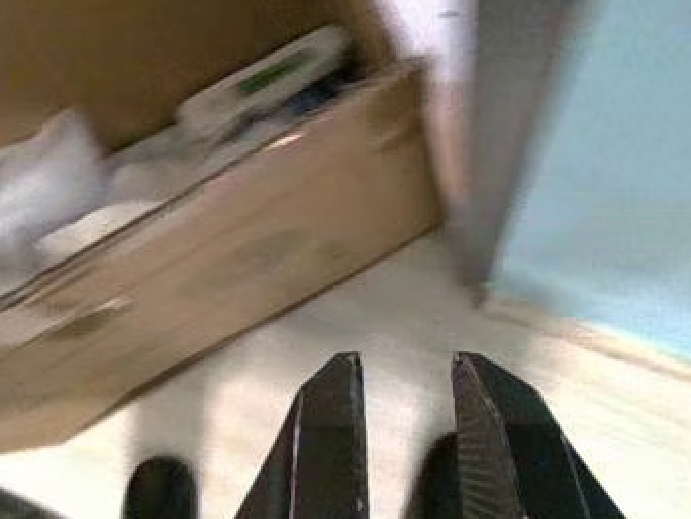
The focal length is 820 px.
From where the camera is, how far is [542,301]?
2.109ft

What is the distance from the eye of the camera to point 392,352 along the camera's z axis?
0.700m

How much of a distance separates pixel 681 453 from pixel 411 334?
234mm

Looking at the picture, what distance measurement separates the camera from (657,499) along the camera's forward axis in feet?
2.154

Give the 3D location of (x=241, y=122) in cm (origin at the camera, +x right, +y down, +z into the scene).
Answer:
(-7.6, -10.0, 60.5)

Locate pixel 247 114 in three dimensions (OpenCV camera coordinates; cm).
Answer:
(-7.1, -10.5, 59.9)

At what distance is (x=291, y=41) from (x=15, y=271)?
0.259 meters

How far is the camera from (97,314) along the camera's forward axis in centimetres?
37.7

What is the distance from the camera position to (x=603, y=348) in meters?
0.665

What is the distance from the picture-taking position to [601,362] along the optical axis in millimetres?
666

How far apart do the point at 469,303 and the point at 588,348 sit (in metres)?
0.102

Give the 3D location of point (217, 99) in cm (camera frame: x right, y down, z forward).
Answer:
(-9.3, -11.6, 60.1)

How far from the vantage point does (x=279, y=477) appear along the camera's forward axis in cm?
8.3

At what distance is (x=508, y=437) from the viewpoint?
0.086 meters

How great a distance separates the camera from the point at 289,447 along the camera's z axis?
86 millimetres

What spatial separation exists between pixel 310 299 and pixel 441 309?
0.111 meters
